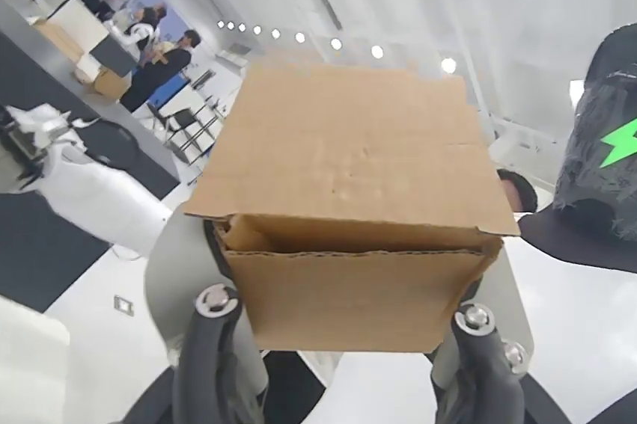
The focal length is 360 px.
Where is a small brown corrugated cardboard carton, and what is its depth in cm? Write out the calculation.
Position in the image: (353, 198)
Edge pixels: (186, 204), (510, 212)
Size in the image = sqrt((510 - 186)^2 + (212 - 204)^2) = 324 px
Physical size: about 8.2 cm
Distance from the camera = focal length * physical size / size in the image = 360 * 8.2 / 324 = 9.1 cm
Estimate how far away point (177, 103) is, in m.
6.502
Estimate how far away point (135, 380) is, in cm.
163.8
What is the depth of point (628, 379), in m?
0.283
